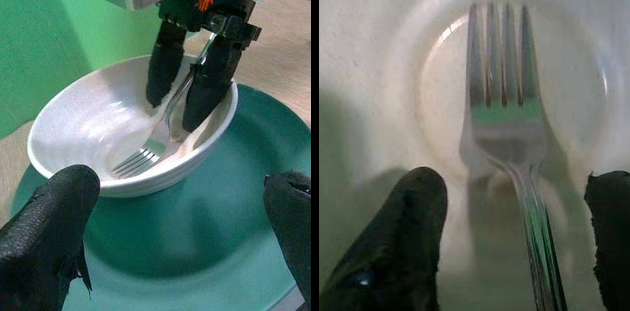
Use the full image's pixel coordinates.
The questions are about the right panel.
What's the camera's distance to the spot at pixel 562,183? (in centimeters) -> 12.7 cm
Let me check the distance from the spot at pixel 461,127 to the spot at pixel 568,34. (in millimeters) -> 50 mm
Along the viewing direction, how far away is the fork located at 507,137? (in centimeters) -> 12.2 cm
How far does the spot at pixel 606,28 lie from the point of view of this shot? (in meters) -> 0.123 m
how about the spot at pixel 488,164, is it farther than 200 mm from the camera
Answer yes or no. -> no
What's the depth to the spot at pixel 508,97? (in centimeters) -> 12.5 cm
